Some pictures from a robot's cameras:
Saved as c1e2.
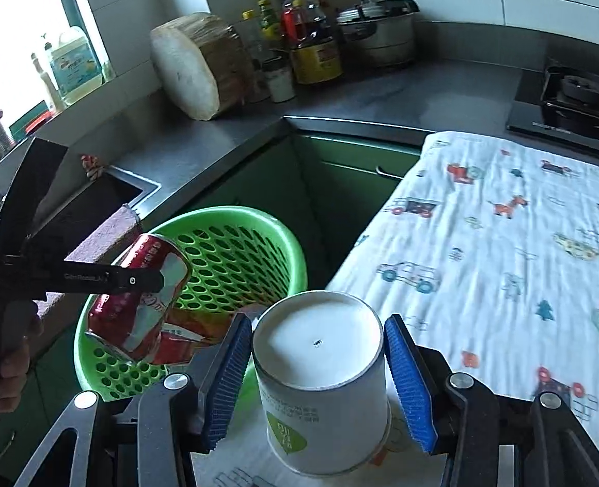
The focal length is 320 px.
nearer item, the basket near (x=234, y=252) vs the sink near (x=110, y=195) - The basket
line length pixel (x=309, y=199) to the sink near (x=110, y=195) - 55.2 centimeters
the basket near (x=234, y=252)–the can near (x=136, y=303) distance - 18.5 centimeters
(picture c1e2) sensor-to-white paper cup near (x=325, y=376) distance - 10.0 centimeters
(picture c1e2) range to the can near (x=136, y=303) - 22.5 centimeters
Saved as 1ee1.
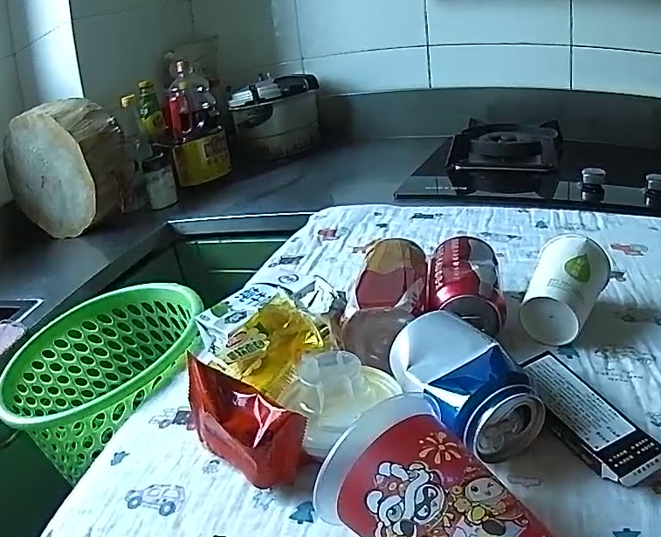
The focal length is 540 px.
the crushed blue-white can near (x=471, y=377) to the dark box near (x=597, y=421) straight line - 9.0 centimeters
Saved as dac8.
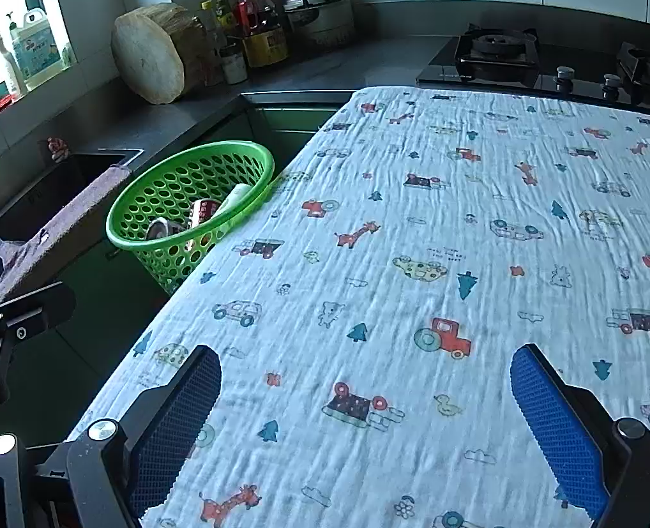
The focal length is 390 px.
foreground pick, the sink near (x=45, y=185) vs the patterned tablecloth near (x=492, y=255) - The patterned tablecloth
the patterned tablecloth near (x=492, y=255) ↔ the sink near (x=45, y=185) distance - 107.5 centimeters
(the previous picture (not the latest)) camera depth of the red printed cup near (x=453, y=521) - 21.3 centimeters
